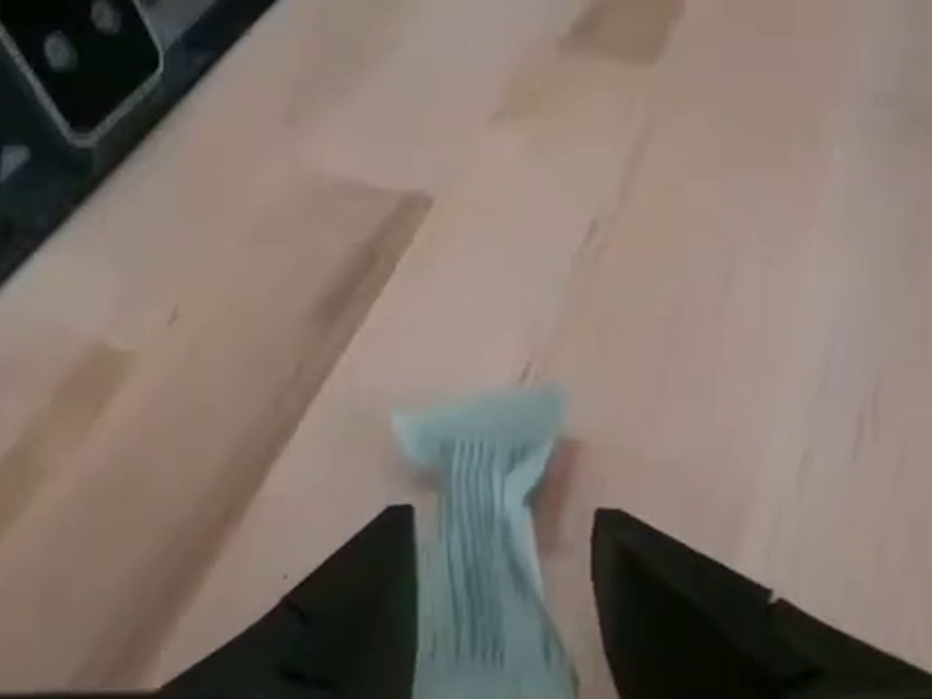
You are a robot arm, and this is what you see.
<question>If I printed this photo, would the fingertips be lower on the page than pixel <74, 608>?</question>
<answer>no</answer>
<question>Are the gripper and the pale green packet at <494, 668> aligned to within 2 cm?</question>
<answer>no</answer>
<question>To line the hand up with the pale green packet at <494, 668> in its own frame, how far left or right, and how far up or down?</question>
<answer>left by 0.2 cm; down by 3.1 cm</answer>
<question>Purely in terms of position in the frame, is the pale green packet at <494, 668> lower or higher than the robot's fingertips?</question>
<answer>lower</answer>
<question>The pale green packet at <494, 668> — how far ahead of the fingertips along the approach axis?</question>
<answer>0.8 cm</answer>
